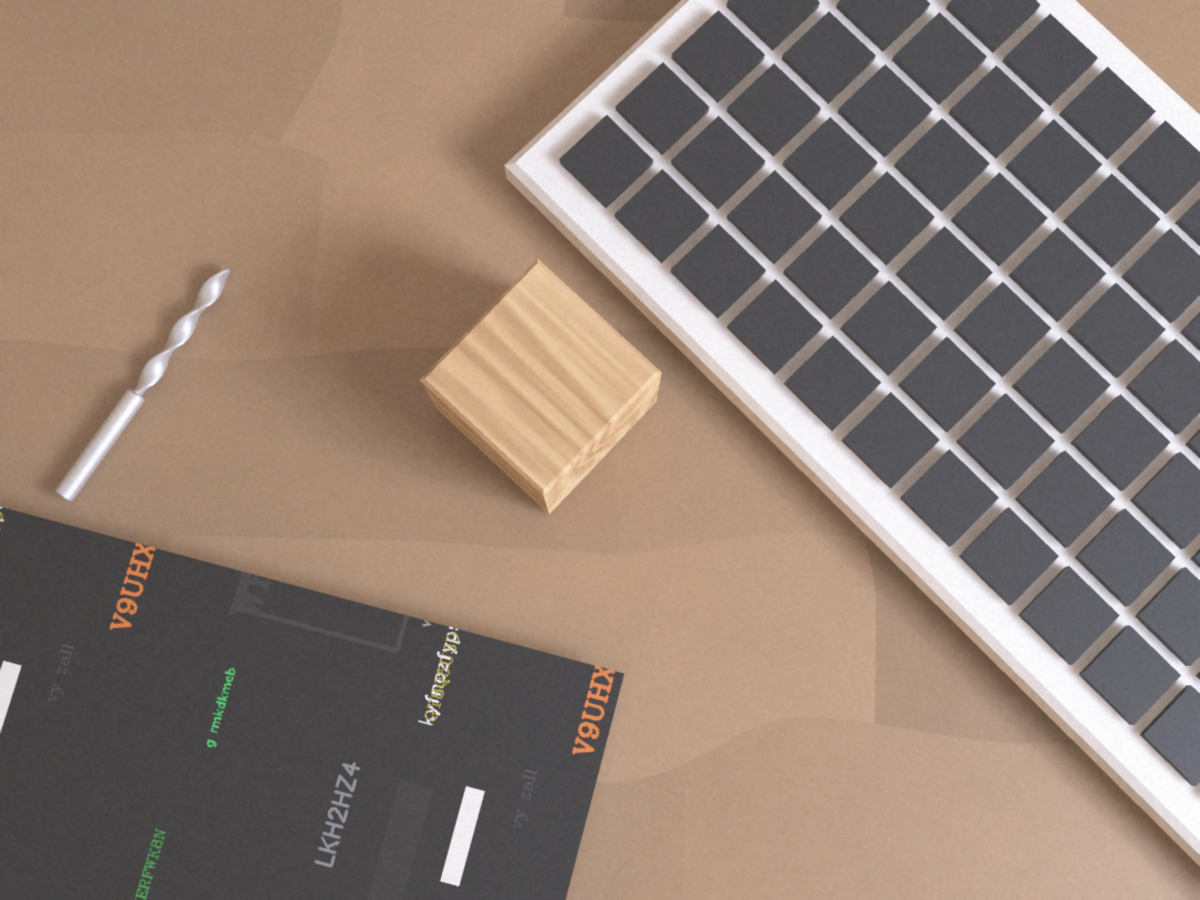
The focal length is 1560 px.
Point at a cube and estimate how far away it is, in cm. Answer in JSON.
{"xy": [543, 385], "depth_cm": 34.5}
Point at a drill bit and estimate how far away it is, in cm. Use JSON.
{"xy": [135, 396], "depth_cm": 37.8}
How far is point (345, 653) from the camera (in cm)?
36.4
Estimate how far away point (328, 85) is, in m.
0.395
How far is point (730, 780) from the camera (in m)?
0.369
